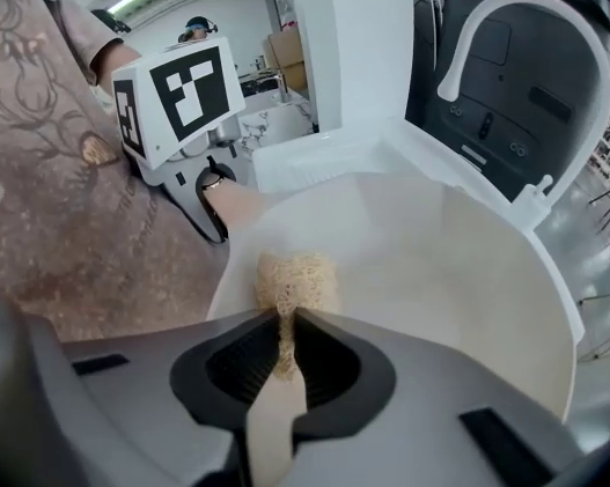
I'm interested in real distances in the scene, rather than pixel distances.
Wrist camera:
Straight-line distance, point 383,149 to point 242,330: 0.521 metres.
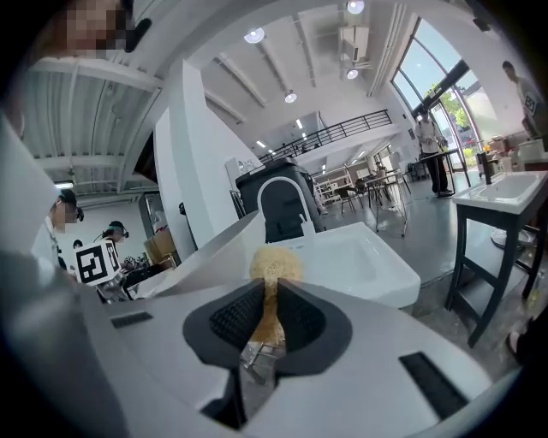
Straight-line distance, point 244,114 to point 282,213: 6.163 metres.
